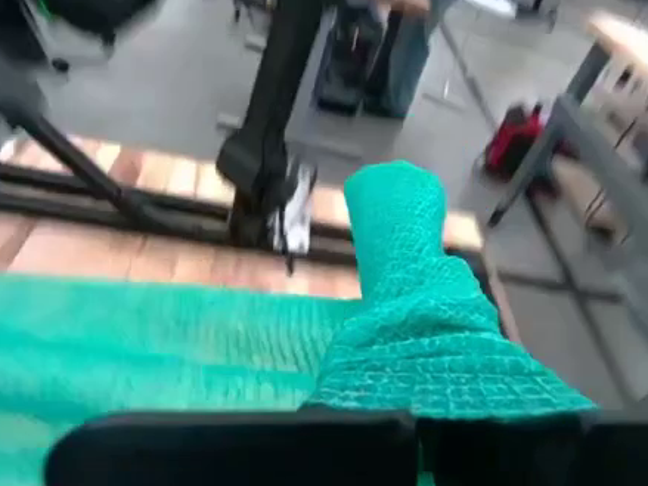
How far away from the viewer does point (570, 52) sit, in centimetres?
roughly 493.0 cm

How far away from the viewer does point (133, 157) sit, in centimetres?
roughly 77.7 cm

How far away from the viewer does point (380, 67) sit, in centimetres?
roughly 286.0 cm

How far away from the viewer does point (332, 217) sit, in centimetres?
roughly 78.8 cm

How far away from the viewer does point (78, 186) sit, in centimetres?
roughly 67.2 cm

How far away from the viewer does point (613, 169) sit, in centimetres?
roughly 151.9 cm

